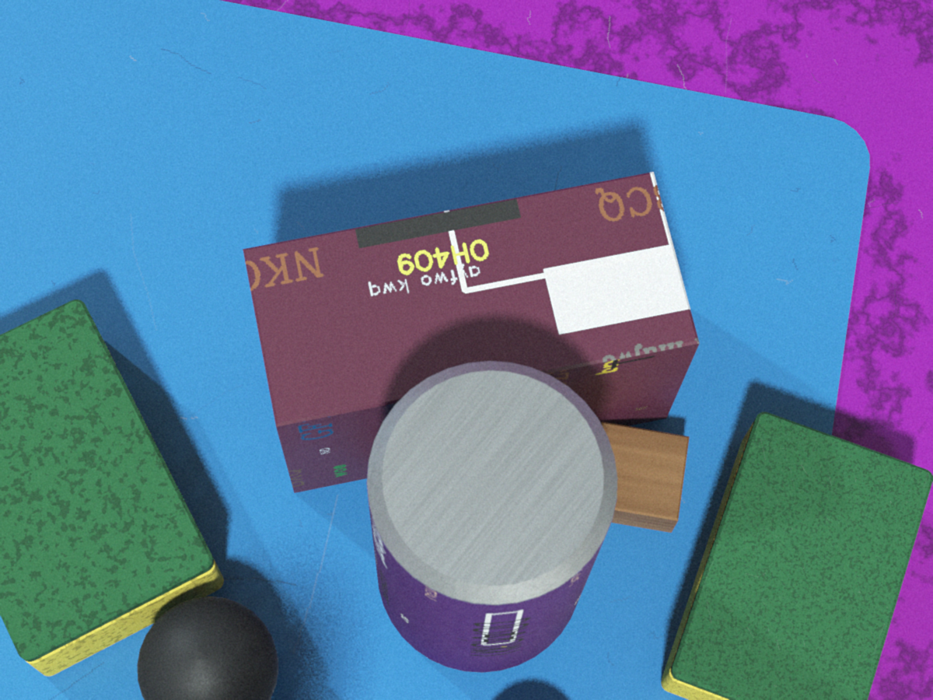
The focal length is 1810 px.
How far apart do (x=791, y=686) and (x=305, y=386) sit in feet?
0.567

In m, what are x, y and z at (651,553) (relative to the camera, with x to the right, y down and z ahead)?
(0.060, 0.066, 0.592)

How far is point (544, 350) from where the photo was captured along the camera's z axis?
531mm

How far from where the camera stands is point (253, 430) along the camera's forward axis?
0.603m

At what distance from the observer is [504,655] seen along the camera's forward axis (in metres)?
0.546

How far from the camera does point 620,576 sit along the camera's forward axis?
0.589 metres

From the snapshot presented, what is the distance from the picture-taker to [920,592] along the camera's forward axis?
59.1cm

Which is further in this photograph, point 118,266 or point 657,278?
point 118,266

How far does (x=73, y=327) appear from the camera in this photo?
575 mm

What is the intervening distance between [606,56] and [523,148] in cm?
4.8

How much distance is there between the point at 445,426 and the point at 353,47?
0.714 ft

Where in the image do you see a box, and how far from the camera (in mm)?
(466,302), 535 mm

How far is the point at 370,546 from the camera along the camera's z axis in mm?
591

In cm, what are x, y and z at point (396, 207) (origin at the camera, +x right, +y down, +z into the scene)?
(-2.4, -5.0, 63.0)

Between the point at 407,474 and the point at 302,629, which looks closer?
the point at 407,474

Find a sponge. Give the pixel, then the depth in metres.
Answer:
(798, 570), 0.560 metres

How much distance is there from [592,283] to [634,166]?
4.36 inches

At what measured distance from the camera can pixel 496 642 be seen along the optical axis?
521mm

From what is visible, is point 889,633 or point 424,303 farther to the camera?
point 889,633
